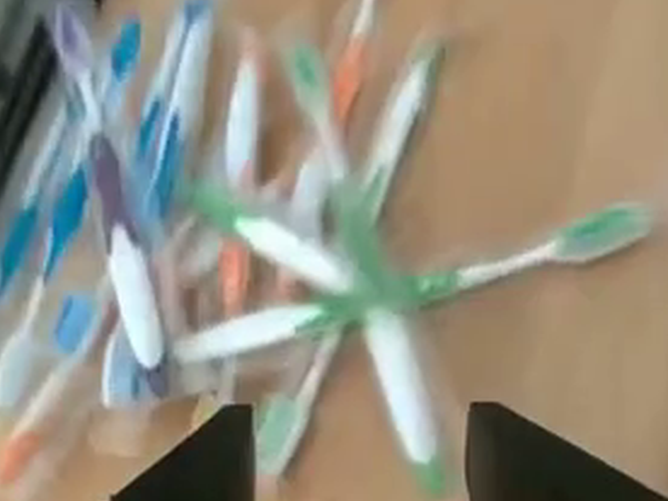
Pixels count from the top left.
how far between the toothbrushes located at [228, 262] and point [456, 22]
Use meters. About 0.13 m
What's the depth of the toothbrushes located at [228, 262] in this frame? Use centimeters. About 31 cm
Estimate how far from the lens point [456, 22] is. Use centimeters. About 32 cm
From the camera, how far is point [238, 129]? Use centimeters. About 32 cm
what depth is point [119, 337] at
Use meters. About 0.29 m
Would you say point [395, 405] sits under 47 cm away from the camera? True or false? True
